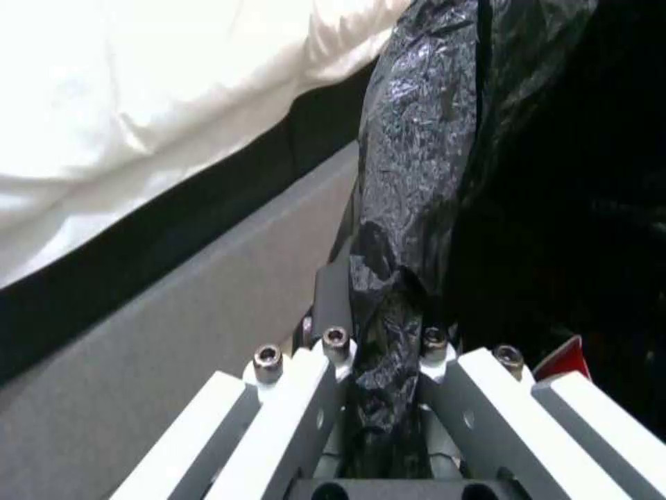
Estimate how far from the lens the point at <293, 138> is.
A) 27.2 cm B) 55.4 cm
B
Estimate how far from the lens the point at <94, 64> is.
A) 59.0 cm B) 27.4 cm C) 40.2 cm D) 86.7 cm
B
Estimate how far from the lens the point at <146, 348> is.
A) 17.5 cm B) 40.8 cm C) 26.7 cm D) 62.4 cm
B
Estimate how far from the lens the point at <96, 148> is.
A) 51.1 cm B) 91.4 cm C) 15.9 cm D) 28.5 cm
D
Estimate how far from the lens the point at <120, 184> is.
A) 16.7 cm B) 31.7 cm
B
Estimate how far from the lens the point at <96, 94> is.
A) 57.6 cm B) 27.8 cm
B
